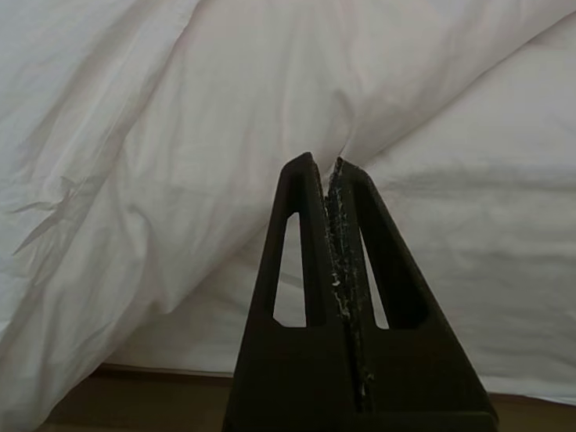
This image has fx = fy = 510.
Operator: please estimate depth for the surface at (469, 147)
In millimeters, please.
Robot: 337
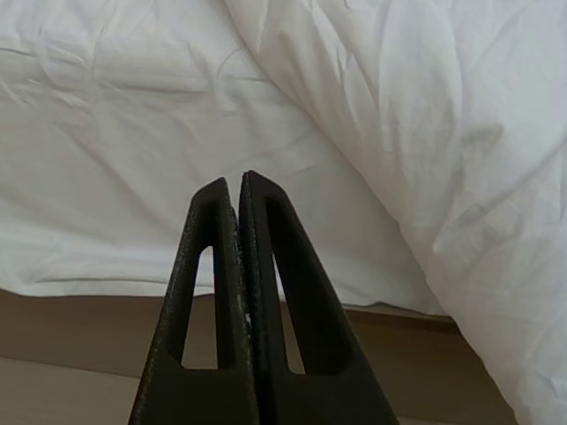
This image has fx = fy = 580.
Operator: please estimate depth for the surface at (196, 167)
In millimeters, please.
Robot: 507
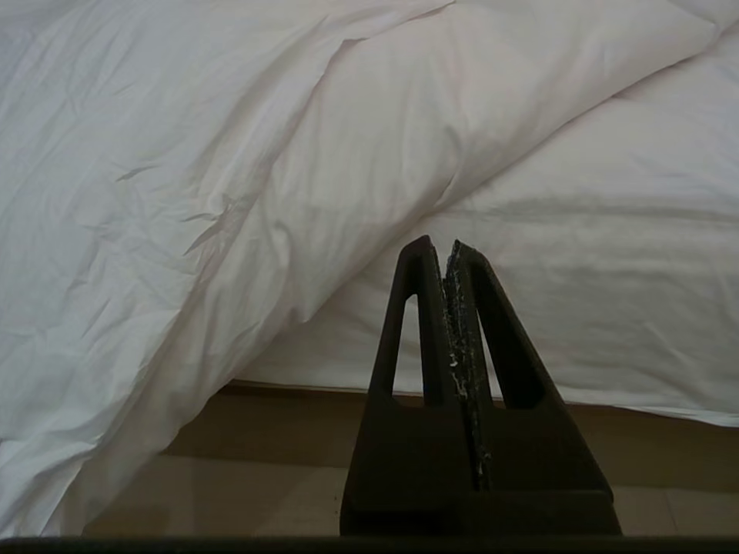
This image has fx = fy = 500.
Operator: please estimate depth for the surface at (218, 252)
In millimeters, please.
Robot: 360
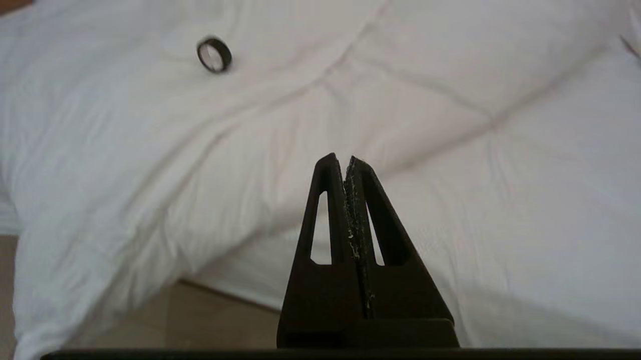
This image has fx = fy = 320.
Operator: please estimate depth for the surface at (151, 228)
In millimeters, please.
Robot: 426
